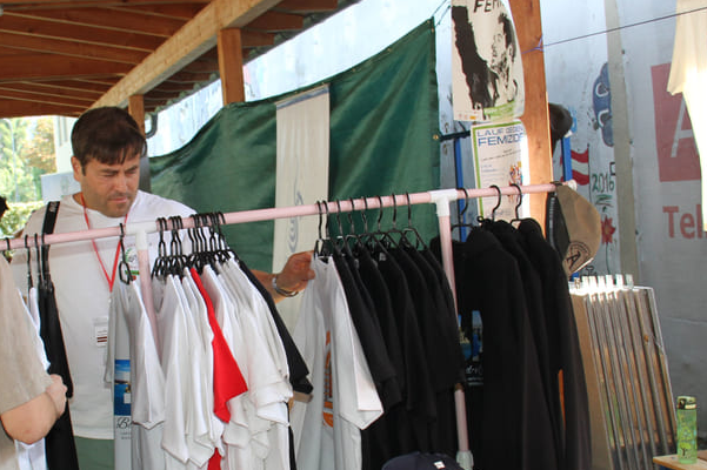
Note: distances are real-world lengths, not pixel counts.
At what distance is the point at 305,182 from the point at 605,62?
210 cm

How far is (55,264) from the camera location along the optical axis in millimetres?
2743

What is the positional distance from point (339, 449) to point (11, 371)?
1228 millimetres

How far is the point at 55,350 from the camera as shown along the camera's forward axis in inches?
93.7

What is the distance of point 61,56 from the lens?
9.69 meters

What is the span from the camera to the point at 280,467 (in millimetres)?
2498

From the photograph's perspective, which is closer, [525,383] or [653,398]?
[525,383]

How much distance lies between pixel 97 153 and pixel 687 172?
4009 mm

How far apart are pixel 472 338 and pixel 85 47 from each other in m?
7.58

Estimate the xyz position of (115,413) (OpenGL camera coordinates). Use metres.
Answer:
(-0.66, -0.50, -2.44)

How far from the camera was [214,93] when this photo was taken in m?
11.5

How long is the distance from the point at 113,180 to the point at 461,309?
1.19 metres

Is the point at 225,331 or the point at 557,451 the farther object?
the point at 557,451

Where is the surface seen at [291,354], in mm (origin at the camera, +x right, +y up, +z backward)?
(-173, -329, -2460)

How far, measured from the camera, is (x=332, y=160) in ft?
18.0

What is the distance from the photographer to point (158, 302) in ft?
8.13

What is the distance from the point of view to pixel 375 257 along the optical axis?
2.83 metres

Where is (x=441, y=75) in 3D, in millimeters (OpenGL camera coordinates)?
(679, 1248, -7408)

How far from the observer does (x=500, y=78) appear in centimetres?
354

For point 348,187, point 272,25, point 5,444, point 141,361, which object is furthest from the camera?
point 272,25

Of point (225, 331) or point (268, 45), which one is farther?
point (268, 45)

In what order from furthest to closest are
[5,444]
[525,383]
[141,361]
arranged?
1. [525,383]
2. [141,361]
3. [5,444]

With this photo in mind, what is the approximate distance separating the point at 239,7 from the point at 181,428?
4.47m
